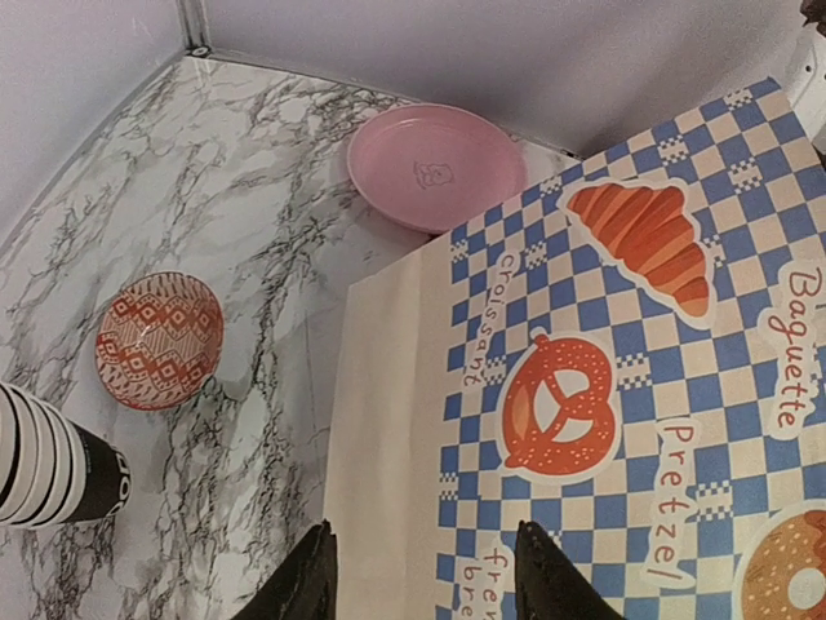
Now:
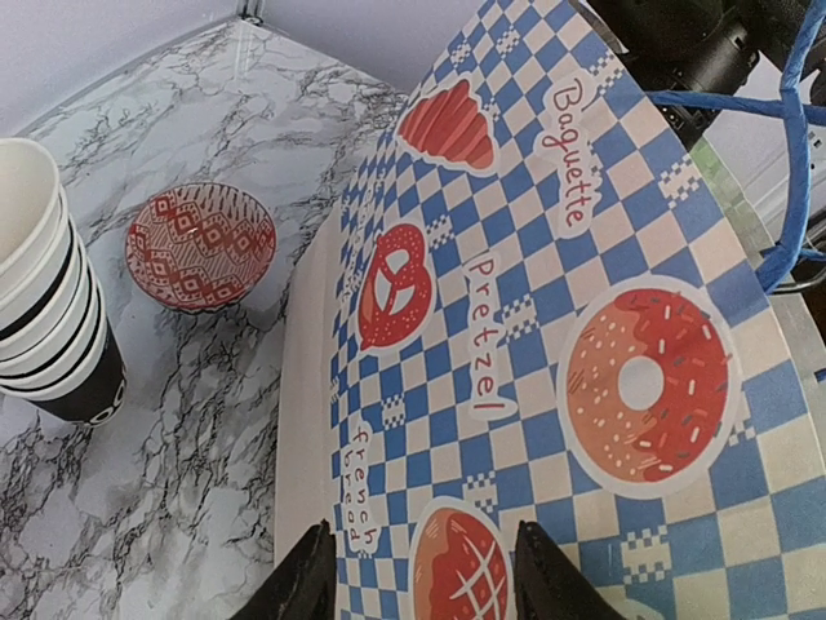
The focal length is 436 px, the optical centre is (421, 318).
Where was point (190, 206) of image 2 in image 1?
[147, 297]
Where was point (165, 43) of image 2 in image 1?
[116, 107]
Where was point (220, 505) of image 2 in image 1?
[226, 568]
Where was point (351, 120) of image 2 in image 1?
[305, 141]
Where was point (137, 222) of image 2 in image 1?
[102, 330]
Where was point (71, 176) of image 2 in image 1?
[52, 280]
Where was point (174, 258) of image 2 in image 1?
[149, 348]
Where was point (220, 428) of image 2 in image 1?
[215, 501]
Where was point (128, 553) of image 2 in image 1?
[161, 615]
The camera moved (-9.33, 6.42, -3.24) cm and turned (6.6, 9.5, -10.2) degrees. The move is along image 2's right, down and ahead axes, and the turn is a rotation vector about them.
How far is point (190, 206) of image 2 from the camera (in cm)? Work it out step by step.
Same point in image 1: (147, 297)
Lens distortion: too large to triangulate
Estimated depth ~ 32.0 cm
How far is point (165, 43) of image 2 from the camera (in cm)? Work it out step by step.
Same point in image 1: (116, 107)
Lens distortion: too large to triangulate
Estimated depth ~ 47.1 cm
